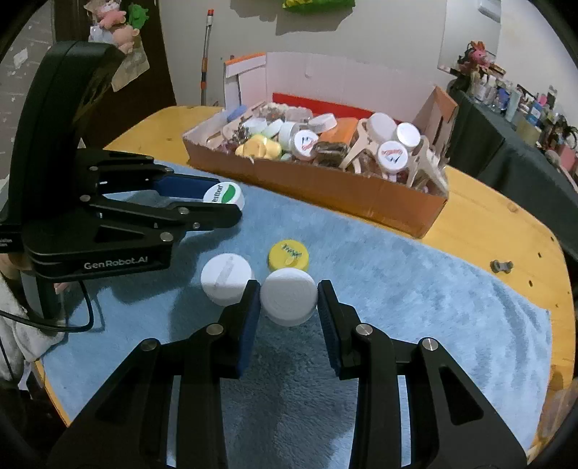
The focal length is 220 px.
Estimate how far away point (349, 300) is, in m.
0.15
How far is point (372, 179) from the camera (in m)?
0.15
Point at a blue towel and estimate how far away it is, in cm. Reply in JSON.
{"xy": [288, 414], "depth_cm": 10.1}
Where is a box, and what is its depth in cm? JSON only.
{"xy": [346, 85], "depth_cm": 28.1}
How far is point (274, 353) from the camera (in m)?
0.13
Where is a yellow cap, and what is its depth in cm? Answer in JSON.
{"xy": [288, 253], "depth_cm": 16.0}
